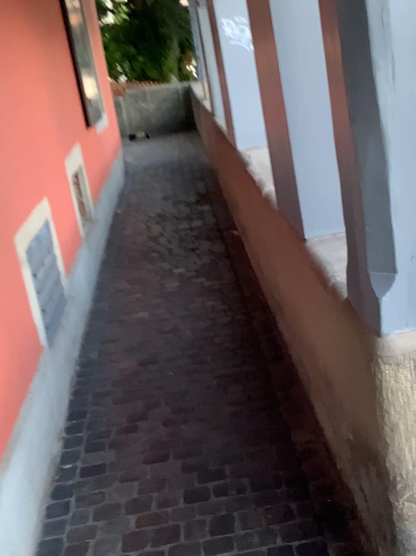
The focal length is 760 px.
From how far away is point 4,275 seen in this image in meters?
2.72

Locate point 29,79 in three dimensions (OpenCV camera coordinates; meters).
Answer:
(-0.93, -1.04, 4.05)

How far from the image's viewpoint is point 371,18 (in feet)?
4.57

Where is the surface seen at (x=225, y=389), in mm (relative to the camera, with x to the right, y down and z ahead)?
(71, 456, 3107)

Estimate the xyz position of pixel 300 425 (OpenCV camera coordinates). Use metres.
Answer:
(0.33, 0.52, 2.68)

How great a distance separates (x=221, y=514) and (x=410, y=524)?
29.7 inches

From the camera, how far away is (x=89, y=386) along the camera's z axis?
329 cm

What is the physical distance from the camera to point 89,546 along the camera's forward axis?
227 centimetres

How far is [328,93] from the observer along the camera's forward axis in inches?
60.0

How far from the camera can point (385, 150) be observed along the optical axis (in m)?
1.48

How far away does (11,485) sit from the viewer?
2349 millimetres

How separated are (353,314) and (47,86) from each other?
11.6ft

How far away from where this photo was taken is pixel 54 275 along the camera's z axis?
3906mm

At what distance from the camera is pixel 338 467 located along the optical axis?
1.99 m

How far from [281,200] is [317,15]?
1.01m

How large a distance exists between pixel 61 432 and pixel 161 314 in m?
1.22
